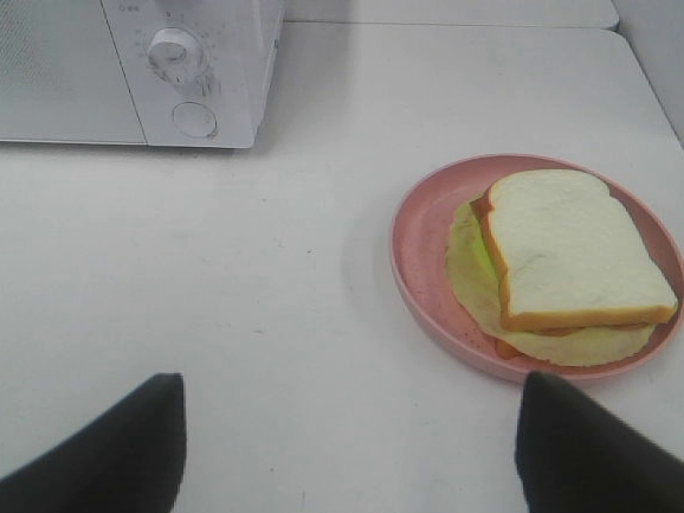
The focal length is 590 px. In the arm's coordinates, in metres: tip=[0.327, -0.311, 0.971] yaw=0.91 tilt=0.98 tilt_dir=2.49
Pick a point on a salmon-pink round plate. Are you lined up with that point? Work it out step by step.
Salmon-pink round plate: pixel (420, 256)
Going straight down, the gripper lands: below the picture
Gap right in the picture ~ 0.058 m
Gap up in the picture ~ 0.220 m
Picture right, in the arm's axes = (cos(yaw), sin(yaw)) = (cos(0.91), sin(0.91)) = (0.614, 0.790)
Picture up, in the arm's axes = (-sin(yaw), cos(yaw)) = (-0.790, 0.614)
Move = gap right * picture right + gap up * picture up = 0.058 * (0.614, 0.790) + 0.220 * (-0.790, 0.614) = (-0.138, 0.181) m
Target = tip + move = (0.327, -0.311) + (-0.138, 0.181) = (0.189, -0.130) m
Distance to move = sqrt((-0.138)**2 + 0.181**2) = 0.228 m
Lined up (within 0.02 m)? 0.228 >= 0.02, so no
